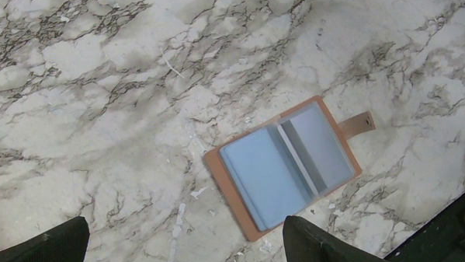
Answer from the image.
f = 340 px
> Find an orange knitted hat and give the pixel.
The camera can't see the orange knitted hat from here.
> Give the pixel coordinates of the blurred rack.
I don't see any blurred rack in this image.
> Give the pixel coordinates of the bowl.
The camera can't see the bowl from here.
